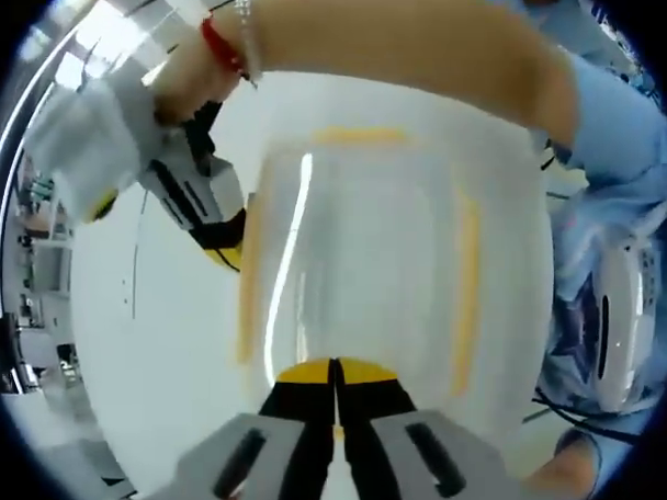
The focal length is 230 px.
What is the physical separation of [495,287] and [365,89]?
0.26 m

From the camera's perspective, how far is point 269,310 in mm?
218

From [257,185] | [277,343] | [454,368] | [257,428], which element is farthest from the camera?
[257,185]

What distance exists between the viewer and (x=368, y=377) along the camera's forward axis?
8.1 centimetres

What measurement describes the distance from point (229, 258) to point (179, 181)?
69 mm

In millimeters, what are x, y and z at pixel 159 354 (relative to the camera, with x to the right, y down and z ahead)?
(-261, 158, 247)

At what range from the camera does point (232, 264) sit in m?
0.17

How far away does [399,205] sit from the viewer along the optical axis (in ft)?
0.68

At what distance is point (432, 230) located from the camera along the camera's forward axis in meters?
0.20

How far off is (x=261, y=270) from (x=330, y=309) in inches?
3.16

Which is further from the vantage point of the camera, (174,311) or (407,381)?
(174,311)

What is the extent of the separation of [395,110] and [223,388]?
383mm

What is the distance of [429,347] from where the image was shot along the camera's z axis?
0.602ft

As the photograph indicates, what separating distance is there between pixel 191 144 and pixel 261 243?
5.71 inches

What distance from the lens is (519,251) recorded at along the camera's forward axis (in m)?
0.17

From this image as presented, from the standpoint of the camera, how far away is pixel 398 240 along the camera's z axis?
202 mm

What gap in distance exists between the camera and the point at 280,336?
0.699 feet

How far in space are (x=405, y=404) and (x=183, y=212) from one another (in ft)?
0.55

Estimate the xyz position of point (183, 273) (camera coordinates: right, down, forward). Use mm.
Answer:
(-190, 30, 249)

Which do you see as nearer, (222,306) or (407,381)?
(407,381)

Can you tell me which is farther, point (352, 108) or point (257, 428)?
point (352, 108)

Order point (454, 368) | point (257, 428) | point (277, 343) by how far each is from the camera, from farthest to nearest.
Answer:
point (277, 343)
point (454, 368)
point (257, 428)

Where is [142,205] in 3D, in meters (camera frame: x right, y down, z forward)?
(-0.330, -0.077, 0.292)
